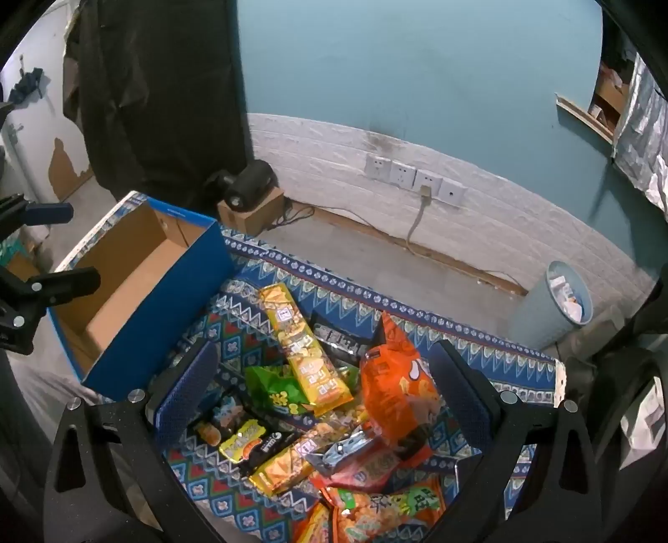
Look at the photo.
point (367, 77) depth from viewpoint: 58.2 cm.
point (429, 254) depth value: 93.4 cm.
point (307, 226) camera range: 104.7 cm.
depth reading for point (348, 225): 103.8 cm.
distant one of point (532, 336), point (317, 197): Point (317, 197).
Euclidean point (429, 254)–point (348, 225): 34.4 cm.
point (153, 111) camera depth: 51.7 cm.
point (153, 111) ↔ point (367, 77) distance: 63.1 cm.
